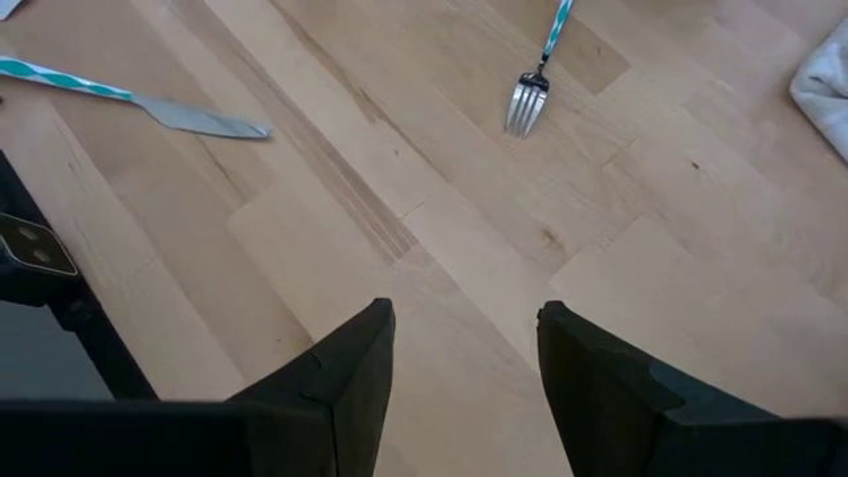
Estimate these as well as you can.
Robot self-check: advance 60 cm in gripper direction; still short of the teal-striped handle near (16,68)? nope
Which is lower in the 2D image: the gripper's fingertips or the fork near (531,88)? the gripper's fingertips
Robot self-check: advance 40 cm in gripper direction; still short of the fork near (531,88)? nope
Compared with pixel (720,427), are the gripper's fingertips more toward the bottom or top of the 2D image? top
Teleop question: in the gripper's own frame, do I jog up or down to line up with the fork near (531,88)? up
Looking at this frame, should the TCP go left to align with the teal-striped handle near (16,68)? yep
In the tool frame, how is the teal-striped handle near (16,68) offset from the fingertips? 31.7 cm left, 6.5 cm up, 24.5 cm forward
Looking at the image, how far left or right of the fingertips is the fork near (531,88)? 6.9 cm right
